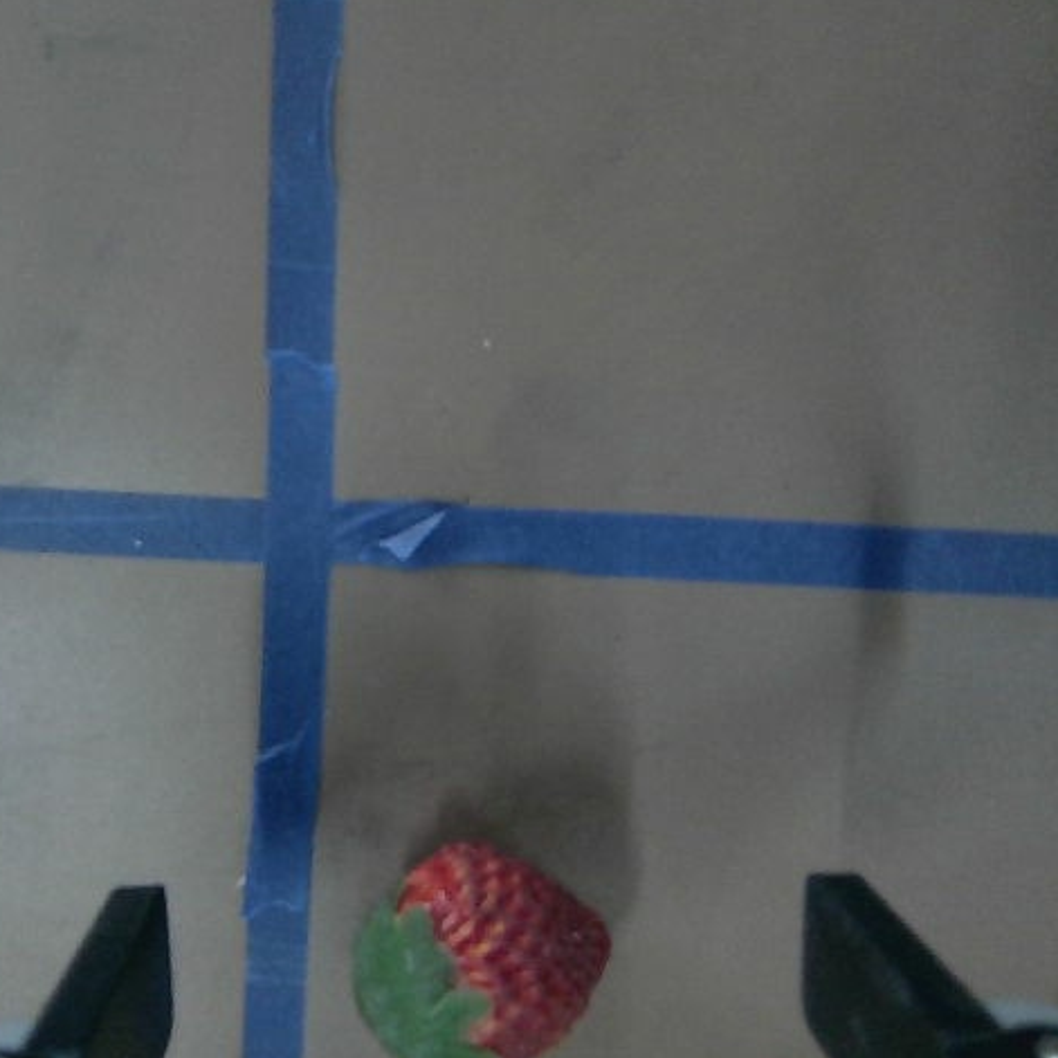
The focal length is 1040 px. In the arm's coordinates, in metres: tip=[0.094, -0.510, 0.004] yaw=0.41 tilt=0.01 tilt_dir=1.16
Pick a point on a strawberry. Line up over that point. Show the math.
Strawberry: at (484, 949)
Spot straight below the gripper: (480, 904)
Offset right in the picture ≈ 0.000 m
Offset up in the picture ≈ 0.000 m
Picture right, in the arm's axes = (cos(yaw), sin(yaw)) = (cos(0.41), sin(0.41)) = (0.917, 0.399)
Picture up, in the arm's axes = (-sin(yaw), cos(yaw)) = (-0.399, 0.917)
Move = offset right · picture right + offset up · picture up = 0.000 · (0.917, 0.399) + 0.000 · (-0.399, 0.917) = (0.000, 0.000) m
Target = tip + move = (0.094, -0.510) + (0.000, 0.000) = (0.094, -0.510) m
Length of the move = √(0.000² + 0.000²) = 0.000 m
Lined up before moving (within 0.02 m)? 0.000 < 0.02, so yes
